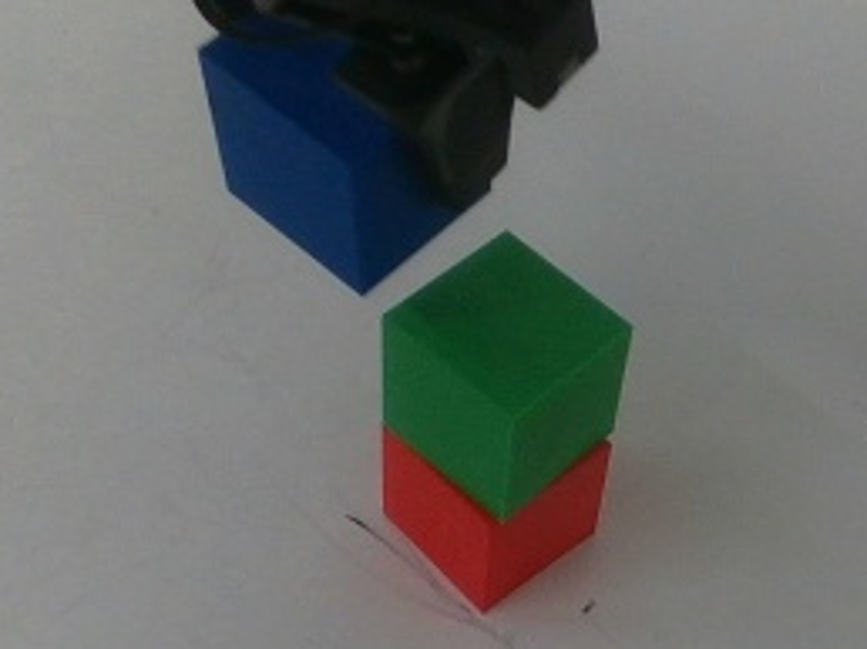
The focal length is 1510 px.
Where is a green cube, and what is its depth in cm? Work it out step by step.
Location: (502, 344)
Edge pixels: (415, 297), (592, 447)
Size in pixels = sqrt((592 - 415)^2 + (447 - 297)^2) = 232 px
Physical size: about 6.8 cm
Depth = focal length * physical size / size in pixels = 1510 * 6.8 / 232 = 44.3 cm
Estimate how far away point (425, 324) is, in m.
0.415
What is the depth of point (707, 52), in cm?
65.7
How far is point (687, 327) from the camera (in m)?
0.562
